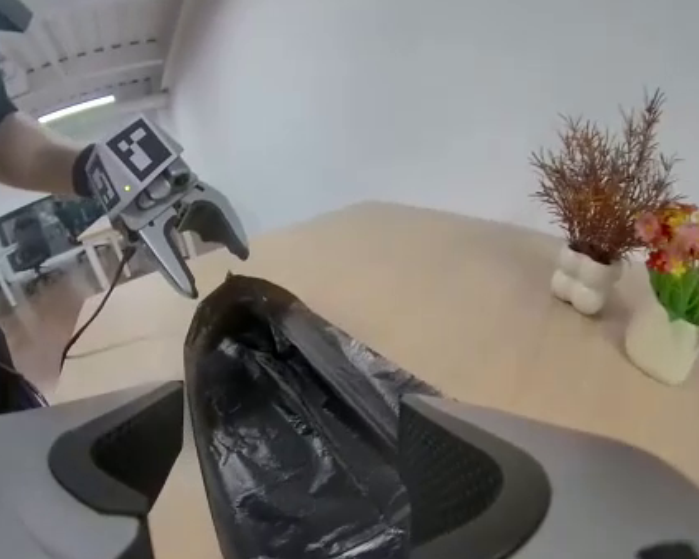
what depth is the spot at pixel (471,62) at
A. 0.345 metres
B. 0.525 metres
B. 0.525 metres
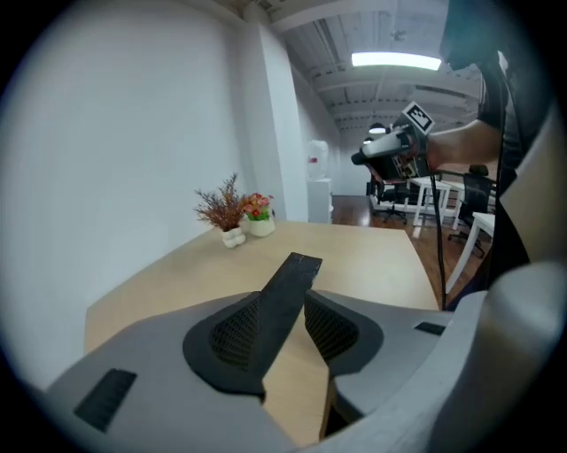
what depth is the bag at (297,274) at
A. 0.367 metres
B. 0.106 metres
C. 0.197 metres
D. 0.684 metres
A. 0.367 metres
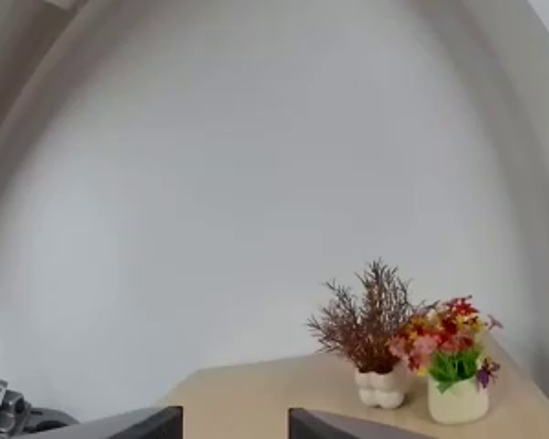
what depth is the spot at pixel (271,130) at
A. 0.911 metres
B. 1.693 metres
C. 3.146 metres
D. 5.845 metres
A. 0.911 metres
